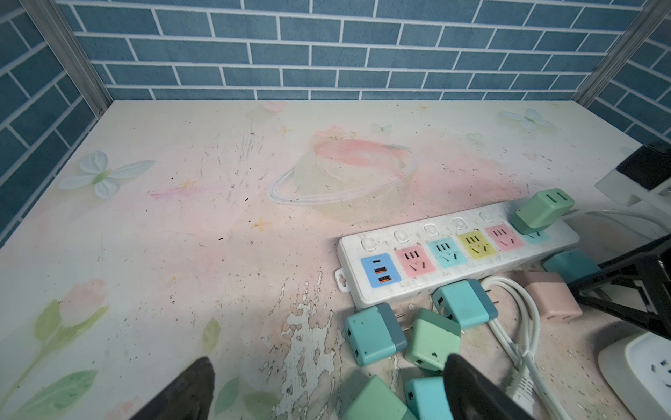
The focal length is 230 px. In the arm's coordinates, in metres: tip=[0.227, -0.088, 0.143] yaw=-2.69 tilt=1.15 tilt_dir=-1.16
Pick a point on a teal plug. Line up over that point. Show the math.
Teal plug: at (570, 263)
Spot straight below the gripper: (309, 403)
Gap right in the image ≈ 0.308 m
Gap up in the image ≈ 0.127 m
Image right, in the arm's axes = (cos(yaw), sin(yaw)) = (cos(-2.69), sin(-2.69)) = (-0.900, -0.436)
Image up, in the arm's axes = (-sin(yaw), cos(yaw)) = (0.436, -0.900)
Move = gap right * image right + gap up * image up = 0.308 * (-0.900, -0.436) + 0.127 * (0.436, -0.900) = (-0.222, -0.249) m
Goal = tip + move = (0.227, -0.088) + (-0.222, -0.249) = (0.005, -0.337) m
Length of the move = sqrt((-0.222)^2 + (-0.249)^2) = 0.334 m
Lined up already (within 0.02 m)? 0.334 >= 0.02, so no
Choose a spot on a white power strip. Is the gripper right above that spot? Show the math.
White power strip: at (435, 261)
Spot straight below the gripper: (309, 403)
Gap right in the image ≈ 0.136 m
Gap up in the image ≈ 0.120 m
Image right, in the arm's axes = (cos(yaw), sin(yaw)) = (cos(-2.69), sin(-2.69)) = (-0.900, -0.436)
Image up, in the arm's axes = (-sin(yaw), cos(yaw)) = (0.436, -0.900)
Move = gap right * image right + gap up * image up = 0.136 * (-0.900, -0.436) + 0.120 * (0.436, -0.900) = (-0.070, -0.167) m
Goal = tip + move = (0.227, -0.088) + (-0.070, -0.167) = (0.157, -0.255) m
Length of the move = sqrt((-0.070)^2 + (-0.167)^2) = 0.181 m
Lined up (within 0.02 m)? 0.181 >= 0.02, so no
